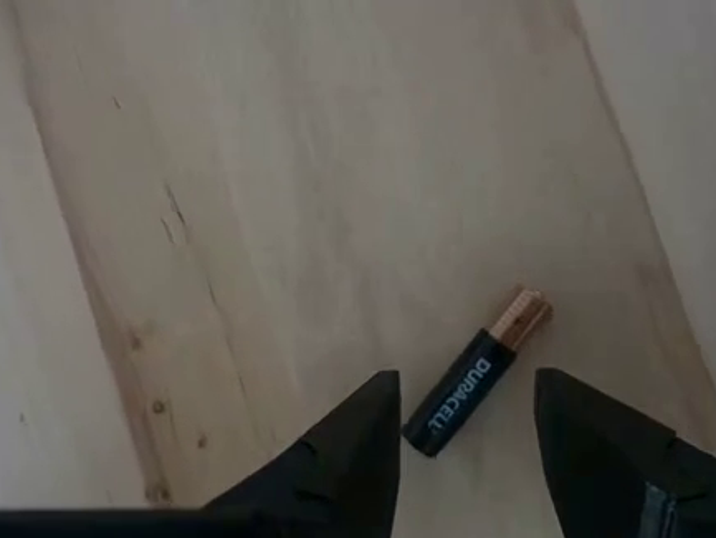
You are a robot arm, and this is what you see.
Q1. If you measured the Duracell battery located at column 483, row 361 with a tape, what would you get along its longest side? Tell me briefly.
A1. Probably 4.5 centimetres.

